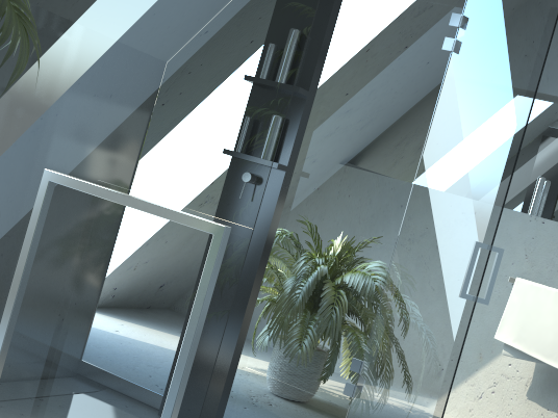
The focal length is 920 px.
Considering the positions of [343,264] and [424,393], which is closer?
[424,393]

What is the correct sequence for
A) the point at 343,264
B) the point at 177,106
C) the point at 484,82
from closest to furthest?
1. the point at 177,106
2. the point at 484,82
3. the point at 343,264

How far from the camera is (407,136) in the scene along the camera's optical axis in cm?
335

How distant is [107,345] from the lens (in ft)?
8.64

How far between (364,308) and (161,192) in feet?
3.50

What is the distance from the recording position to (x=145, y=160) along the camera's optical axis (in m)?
2.65

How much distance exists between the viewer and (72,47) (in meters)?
2.82

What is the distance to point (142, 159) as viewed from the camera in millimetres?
2650

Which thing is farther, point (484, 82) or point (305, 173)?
point (305, 173)

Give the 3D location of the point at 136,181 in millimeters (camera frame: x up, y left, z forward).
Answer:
(78, 402, 2651)

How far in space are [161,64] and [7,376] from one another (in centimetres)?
103

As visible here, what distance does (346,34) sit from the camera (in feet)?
11.5

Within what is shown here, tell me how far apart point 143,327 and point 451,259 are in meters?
0.89

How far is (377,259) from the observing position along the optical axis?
335 cm

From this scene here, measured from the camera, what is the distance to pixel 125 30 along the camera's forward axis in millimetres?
2733

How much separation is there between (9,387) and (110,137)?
800 millimetres

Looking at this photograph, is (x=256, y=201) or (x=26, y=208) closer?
(x=256, y=201)

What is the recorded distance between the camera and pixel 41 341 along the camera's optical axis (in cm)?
275

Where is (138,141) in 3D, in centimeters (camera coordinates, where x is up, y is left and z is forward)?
(19, 40, 266)

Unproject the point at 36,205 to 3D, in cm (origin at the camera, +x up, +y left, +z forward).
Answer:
(1, 68, 265)

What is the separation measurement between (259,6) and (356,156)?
1043 millimetres

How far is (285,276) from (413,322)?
808 millimetres

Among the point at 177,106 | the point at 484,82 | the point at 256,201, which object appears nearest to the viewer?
the point at 256,201
